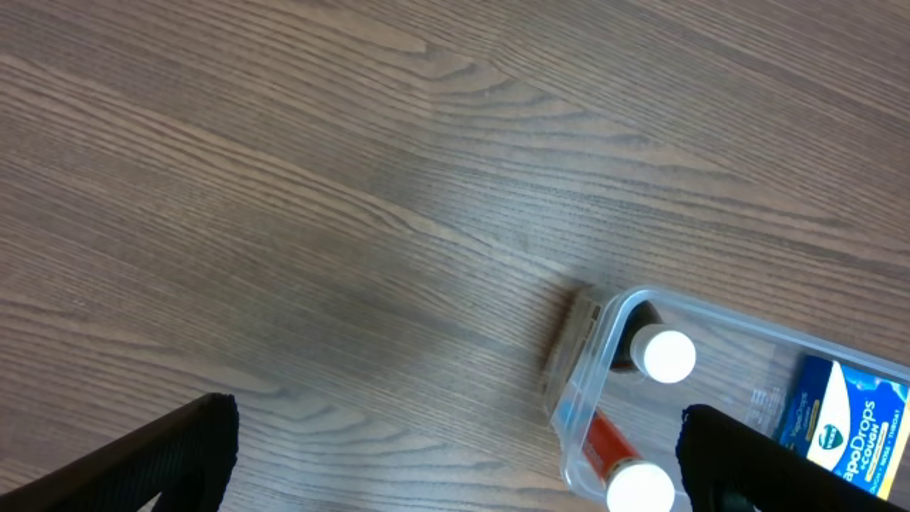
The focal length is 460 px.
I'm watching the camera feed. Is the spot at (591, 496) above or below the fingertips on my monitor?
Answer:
Below
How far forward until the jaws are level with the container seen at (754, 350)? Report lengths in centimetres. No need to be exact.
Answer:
24 cm
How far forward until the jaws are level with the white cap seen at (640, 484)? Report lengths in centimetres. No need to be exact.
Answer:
9 cm
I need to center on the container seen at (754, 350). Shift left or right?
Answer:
Right
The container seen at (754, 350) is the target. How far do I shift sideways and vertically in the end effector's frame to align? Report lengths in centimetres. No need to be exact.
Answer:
Right 25 cm, down 16 cm
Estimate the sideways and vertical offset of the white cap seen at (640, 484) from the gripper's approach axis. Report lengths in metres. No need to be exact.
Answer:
Right 0.09 m, down 0.13 m
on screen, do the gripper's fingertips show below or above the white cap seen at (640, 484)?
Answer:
Above
